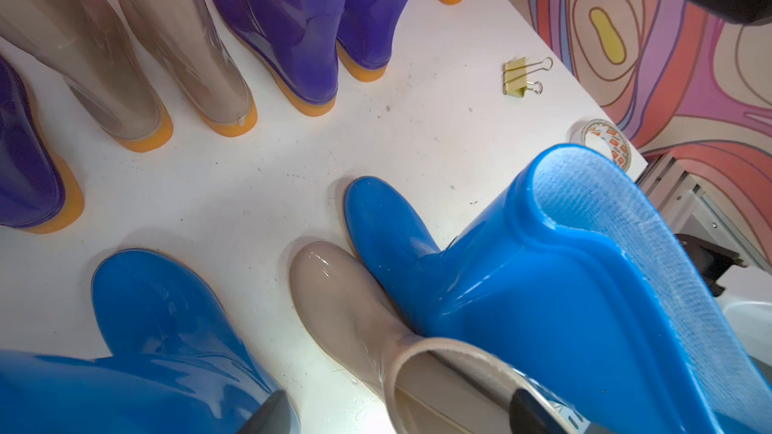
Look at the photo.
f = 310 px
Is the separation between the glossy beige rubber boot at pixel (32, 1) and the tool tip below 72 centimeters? yes
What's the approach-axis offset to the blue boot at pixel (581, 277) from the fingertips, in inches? approx. 2.2 inches
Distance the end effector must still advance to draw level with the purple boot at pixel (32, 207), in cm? approx. 18.9 centimeters
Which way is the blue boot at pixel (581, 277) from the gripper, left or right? right
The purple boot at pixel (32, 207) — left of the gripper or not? yes
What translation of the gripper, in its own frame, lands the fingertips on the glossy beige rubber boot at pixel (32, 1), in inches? 8.5 inches to the left; 4.7 inches up; 6.2 inches forward
